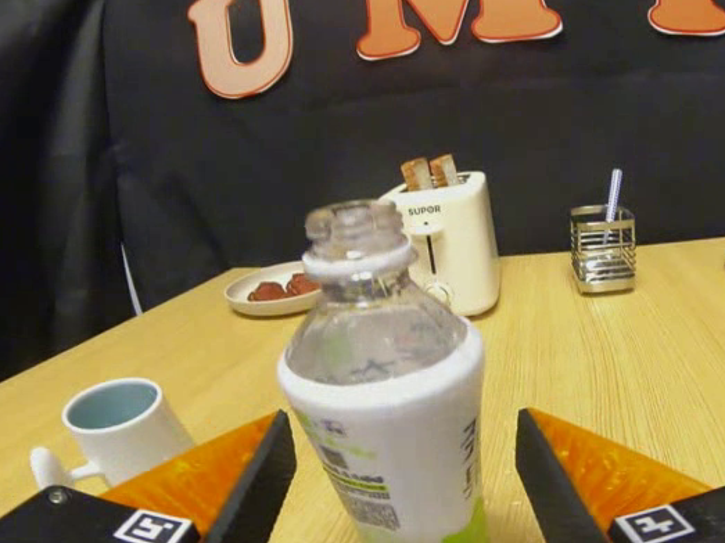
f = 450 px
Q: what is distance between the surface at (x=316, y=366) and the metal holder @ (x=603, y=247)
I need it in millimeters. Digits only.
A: 447
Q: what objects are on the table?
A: There's a bottle, a mug, a plate with some reddish-brown items, a toaster with bread in it, and a metal holder with a striped stick in it.
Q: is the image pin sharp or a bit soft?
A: a bit soft and grainy
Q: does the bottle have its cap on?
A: No, the bottle is uncapped.
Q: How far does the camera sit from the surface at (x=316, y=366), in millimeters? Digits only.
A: 120
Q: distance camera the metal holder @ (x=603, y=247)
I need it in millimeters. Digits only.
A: 461
